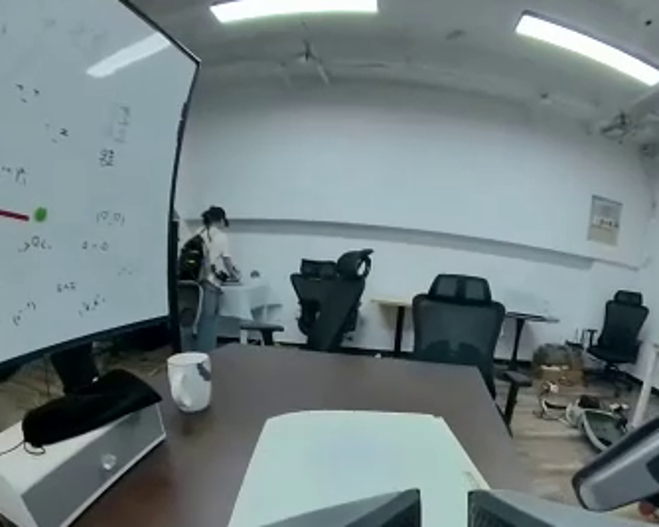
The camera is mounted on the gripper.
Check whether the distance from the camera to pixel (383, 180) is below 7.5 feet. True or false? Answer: false
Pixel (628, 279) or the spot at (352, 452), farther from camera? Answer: pixel (628, 279)
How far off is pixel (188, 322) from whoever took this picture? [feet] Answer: 8.9 feet
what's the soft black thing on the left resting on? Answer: a white and grey box
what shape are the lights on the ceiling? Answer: they're long, narrow rectangles.
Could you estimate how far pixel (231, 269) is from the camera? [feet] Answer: 10.4 feet
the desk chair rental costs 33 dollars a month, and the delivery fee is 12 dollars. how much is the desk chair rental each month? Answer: the desk chair rental is 33 dollars a month.
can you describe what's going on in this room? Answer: it's an office-like room with a dark table up front, a whiteboard with writing on the left and several black chairs further back. someone with a backpack is standing at a table by the far wall. there's some clutter on the floor over on the right.
